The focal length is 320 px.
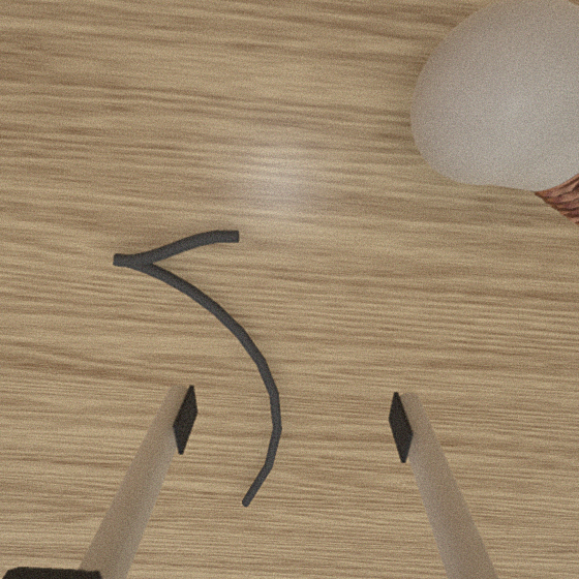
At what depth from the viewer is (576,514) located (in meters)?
0.226

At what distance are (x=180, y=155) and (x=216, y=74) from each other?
1.26 inches

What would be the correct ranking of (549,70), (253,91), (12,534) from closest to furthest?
(549,70), (253,91), (12,534)

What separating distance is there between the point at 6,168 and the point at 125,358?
0.323ft

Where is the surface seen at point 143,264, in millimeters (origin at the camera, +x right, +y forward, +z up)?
(-65, 144, 11)

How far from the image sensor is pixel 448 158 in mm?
97

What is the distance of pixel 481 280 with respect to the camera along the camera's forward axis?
152 millimetres

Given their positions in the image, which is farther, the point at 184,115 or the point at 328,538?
the point at 328,538

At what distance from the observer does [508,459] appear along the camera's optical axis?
7.98 inches

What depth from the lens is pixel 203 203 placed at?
0.450 ft

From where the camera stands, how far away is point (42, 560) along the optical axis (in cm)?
25.5

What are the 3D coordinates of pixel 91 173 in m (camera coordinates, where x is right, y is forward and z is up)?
(-0.081, 0.132, 0.047)

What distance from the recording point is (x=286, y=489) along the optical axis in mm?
216

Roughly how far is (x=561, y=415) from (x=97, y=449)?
0.909 ft

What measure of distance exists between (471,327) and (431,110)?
111mm

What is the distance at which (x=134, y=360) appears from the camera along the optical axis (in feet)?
0.564

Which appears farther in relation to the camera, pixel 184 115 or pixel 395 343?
pixel 395 343
